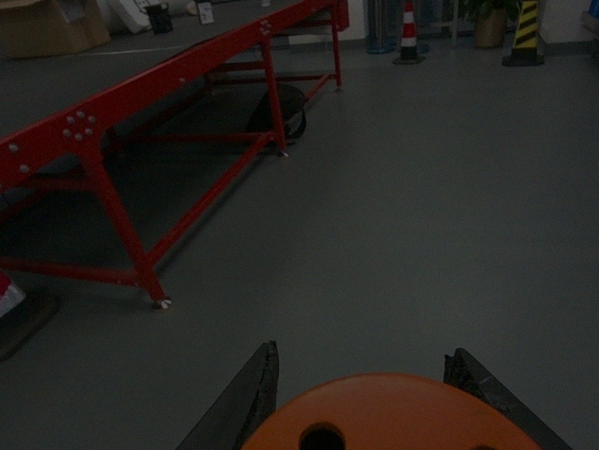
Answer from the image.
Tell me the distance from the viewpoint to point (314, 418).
6.5 centimeters.
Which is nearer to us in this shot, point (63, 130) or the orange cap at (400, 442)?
The orange cap at (400, 442).
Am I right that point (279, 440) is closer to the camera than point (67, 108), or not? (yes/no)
Yes.
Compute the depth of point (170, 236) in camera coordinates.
189.9 centimeters.
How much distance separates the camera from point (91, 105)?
134.5 centimeters.
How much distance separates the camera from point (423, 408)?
6.4 centimeters.
